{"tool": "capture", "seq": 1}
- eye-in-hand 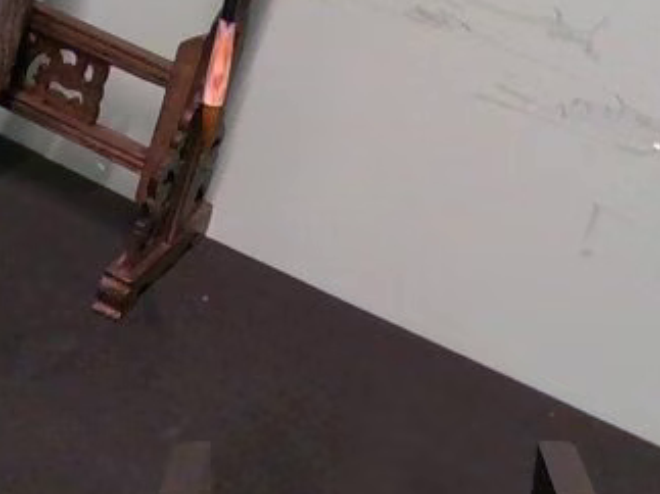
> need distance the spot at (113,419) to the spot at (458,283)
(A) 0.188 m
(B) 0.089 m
(A) 0.188 m
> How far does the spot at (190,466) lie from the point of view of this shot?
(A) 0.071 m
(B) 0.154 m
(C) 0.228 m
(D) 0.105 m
(B) 0.154 m
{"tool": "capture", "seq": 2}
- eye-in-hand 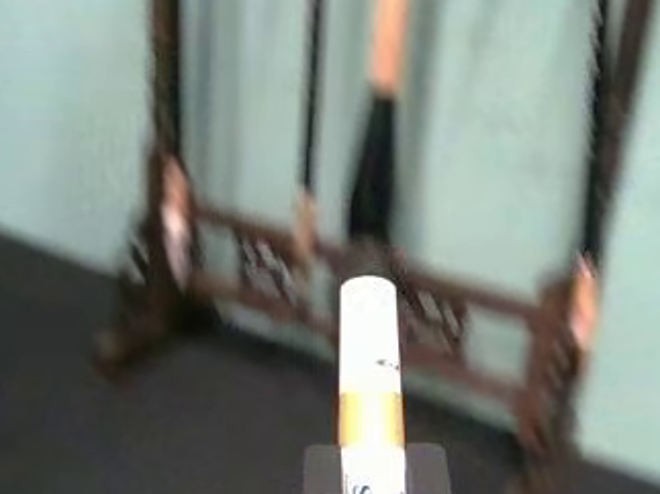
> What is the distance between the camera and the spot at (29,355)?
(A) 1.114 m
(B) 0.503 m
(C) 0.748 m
(B) 0.503 m
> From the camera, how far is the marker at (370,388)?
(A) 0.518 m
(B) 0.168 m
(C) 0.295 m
(B) 0.168 m
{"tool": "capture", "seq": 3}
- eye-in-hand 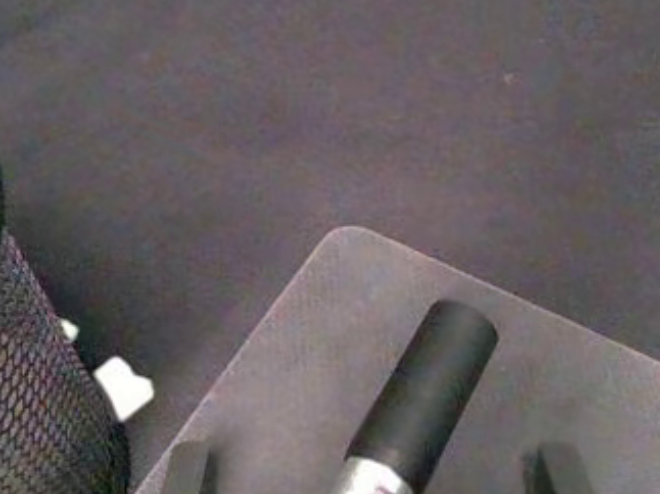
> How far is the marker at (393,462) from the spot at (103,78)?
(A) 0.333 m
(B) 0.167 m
(B) 0.167 m
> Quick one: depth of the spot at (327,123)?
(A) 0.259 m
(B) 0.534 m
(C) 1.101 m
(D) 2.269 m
(A) 0.259 m
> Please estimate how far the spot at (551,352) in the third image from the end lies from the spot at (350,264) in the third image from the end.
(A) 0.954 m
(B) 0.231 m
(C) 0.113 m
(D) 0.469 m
(C) 0.113 m
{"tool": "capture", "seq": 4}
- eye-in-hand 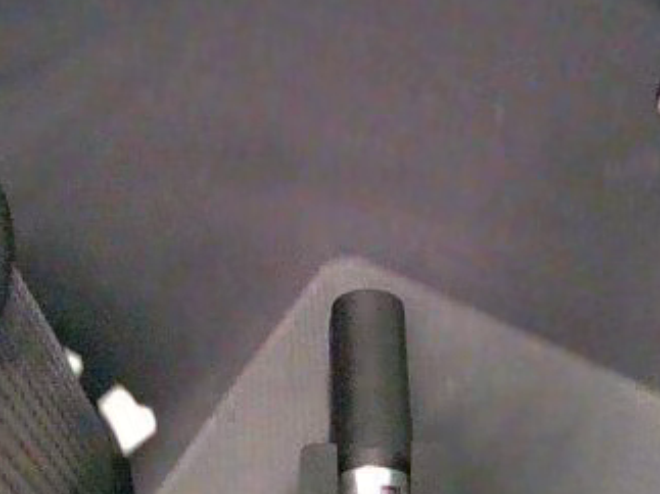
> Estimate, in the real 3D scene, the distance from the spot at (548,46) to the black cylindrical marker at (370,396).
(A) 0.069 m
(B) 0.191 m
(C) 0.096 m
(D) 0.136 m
(B) 0.191 m
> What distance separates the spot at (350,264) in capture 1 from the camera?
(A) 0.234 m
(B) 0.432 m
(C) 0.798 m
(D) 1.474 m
(B) 0.432 m
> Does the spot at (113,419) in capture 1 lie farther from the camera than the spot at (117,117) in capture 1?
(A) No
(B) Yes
(A) No
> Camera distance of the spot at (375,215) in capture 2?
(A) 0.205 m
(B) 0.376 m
(B) 0.376 m
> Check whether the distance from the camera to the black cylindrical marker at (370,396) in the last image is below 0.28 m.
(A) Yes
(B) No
(A) Yes
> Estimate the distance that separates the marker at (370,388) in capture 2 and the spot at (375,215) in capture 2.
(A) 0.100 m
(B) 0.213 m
(B) 0.213 m
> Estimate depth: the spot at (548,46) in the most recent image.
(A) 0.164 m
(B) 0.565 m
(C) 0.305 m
(C) 0.305 m
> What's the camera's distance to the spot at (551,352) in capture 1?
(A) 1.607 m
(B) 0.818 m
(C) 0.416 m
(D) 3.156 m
(C) 0.416 m
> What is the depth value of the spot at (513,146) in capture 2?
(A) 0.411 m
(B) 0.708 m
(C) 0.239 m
(A) 0.411 m
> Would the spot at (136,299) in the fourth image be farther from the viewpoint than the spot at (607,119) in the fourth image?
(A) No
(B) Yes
(A) No
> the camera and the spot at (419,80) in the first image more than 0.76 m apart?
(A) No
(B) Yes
(A) No
